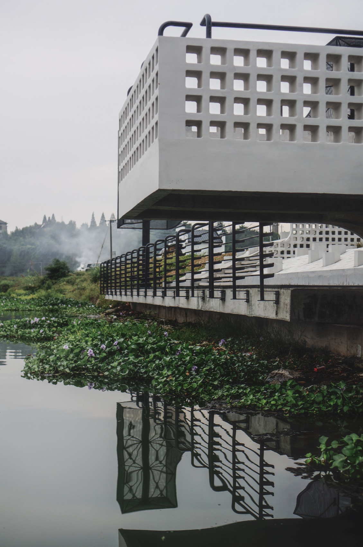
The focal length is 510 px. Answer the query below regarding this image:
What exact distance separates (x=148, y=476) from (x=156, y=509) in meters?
0.50

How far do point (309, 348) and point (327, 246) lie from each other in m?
10.8

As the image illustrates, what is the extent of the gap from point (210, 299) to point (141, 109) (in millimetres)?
3778

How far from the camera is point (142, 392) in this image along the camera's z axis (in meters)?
6.43

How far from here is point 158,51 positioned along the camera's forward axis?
568 centimetres

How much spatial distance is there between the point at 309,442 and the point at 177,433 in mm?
1161

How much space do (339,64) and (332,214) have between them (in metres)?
2.92

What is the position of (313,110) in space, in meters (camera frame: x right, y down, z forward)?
(1.56, -1.93, 6.02)

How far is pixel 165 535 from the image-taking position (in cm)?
276

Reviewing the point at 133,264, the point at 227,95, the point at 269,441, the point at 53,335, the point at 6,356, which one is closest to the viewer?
the point at 269,441

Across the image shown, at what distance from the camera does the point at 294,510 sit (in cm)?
303

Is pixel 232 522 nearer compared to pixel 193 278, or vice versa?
pixel 232 522

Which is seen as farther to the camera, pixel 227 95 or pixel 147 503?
pixel 227 95

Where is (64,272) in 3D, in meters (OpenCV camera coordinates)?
(-11.69, -0.11, 50.81)

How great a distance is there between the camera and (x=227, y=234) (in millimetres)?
8219

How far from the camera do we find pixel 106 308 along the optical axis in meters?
22.5

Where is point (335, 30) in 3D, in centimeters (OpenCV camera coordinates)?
(188, -296, 621)

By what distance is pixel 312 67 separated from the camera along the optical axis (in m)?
6.11

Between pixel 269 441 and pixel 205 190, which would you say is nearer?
pixel 269 441

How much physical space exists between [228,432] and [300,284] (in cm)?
1034

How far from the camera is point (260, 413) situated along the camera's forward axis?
17.2 ft

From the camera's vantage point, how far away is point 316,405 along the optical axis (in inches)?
203

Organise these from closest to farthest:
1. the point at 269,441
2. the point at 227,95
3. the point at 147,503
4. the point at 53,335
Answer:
the point at 147,503 → the point at 269,441 → the point at 227,95 → the point at 53,335
